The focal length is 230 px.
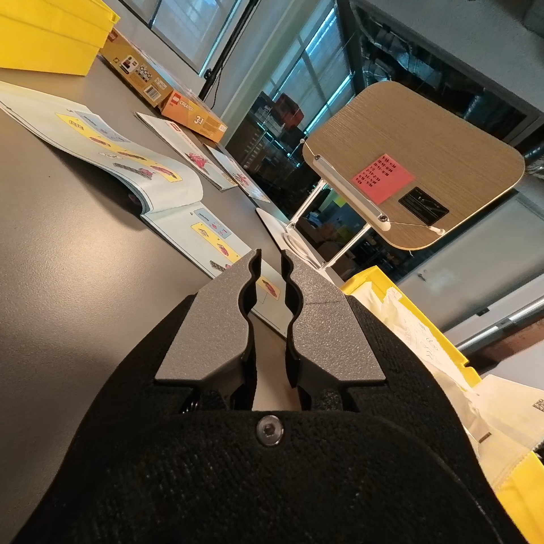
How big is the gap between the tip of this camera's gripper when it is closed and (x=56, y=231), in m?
0.145

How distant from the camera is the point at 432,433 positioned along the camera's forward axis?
53mm

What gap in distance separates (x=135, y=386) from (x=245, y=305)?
4.7 centimetres

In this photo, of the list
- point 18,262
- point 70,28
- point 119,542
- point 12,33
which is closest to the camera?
point 119,542

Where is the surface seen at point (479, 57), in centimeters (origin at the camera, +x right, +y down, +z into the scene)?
(188.0, -194.4, 206.4)

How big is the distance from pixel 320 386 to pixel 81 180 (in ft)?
0.840

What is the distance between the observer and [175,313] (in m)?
0.086

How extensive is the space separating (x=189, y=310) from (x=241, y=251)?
236mm

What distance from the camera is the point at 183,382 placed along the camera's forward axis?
0.210ft

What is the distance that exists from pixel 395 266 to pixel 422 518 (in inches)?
174.71

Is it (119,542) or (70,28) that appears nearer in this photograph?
(119,542)

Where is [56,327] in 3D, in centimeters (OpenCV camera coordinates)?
(-11.1, 2.9, 11.7)

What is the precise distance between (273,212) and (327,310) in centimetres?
56.6

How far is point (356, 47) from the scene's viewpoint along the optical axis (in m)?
3.956

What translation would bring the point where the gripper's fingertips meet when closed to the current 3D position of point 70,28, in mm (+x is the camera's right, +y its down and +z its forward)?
(-244, -283, 124)

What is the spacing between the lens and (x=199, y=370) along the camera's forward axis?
0.067 meters

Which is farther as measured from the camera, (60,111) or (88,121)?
(88,121)

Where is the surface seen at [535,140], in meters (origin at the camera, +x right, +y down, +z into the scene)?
(2.807, -1.403, 2.433)

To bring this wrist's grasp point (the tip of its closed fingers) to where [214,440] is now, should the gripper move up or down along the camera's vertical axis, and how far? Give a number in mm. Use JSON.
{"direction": "down", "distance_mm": 49}

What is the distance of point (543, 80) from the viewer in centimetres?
190.0

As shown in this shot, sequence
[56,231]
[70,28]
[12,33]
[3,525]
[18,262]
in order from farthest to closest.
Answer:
[70,28] → [12,33] → [56,231] → [18,262] → [3,525]

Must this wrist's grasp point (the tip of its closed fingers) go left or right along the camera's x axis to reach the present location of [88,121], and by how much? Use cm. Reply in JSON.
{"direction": "left", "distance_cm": 22.7}

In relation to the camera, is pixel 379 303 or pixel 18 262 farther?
pixel 379 303

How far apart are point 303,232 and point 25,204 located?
3.117 meters

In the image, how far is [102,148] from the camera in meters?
0.249

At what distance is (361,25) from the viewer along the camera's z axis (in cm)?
314.1

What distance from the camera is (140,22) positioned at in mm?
2293
